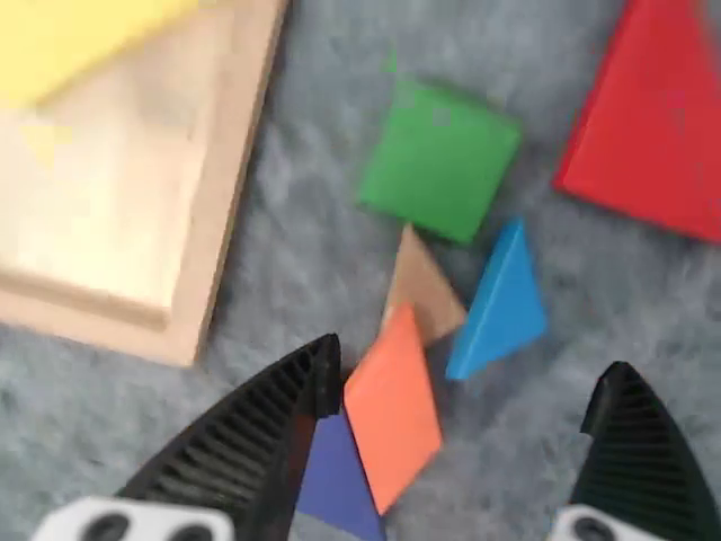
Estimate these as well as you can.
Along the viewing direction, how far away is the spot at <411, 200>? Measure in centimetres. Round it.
That's 14 cm.

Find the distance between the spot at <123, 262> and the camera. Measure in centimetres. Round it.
15 cm from the camera.

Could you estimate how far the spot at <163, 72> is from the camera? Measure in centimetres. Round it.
I'd estimate 13 cm.

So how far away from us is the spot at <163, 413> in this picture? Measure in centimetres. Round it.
16 cm, roughly.

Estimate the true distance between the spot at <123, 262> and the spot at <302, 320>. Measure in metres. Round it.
Approximately 0.06 m.

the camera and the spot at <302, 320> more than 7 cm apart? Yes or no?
Yes.

